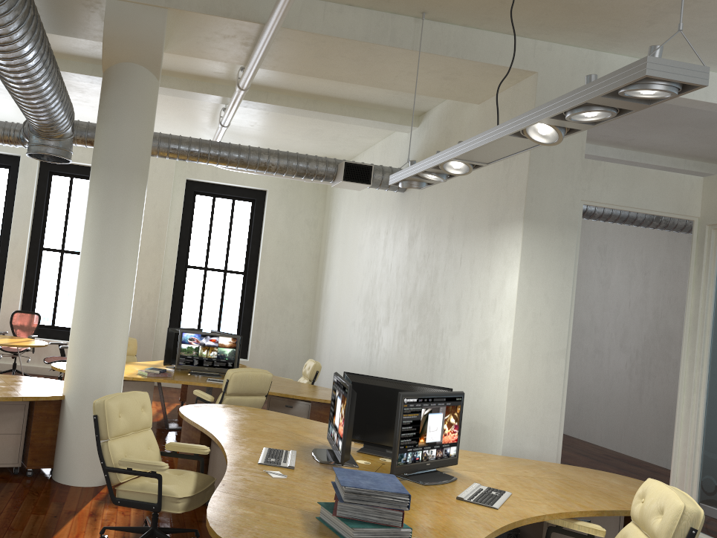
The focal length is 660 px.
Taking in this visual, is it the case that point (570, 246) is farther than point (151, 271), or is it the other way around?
point (151, 271)

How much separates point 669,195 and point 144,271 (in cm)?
828

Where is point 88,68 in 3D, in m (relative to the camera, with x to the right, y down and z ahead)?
(-3.29, -2.47, 7.66)

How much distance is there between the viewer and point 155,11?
5.39m

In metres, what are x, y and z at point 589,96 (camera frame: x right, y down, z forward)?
(1.08, -0.82, 3.43)

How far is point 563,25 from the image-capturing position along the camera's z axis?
20.3 ft

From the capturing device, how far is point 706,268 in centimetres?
685

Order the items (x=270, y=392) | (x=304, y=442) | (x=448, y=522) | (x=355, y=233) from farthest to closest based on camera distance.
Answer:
(x=355, y=233) → (x=270, y=392) → (x=304, y=442) → (x=448, y=522)

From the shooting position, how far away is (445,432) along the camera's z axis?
4572mm

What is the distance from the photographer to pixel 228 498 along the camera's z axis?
10.6 feet

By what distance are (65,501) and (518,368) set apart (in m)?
4.08

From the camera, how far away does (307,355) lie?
503 inches

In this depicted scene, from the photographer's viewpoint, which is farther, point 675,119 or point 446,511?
point 675,119

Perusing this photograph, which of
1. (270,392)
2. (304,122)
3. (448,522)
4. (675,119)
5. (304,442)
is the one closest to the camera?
(448,522)

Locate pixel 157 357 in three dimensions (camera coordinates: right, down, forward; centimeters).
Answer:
(-373, 166, 1185)

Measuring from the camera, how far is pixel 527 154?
254 inches

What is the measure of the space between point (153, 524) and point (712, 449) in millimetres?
5055

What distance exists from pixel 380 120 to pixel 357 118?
314mm

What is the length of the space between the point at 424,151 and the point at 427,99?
672 millimetres

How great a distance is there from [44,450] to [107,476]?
183cm

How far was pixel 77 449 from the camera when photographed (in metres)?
5.30

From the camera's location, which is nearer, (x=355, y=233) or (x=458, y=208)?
(x=458, y=208)

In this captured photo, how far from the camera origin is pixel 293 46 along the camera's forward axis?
611cm
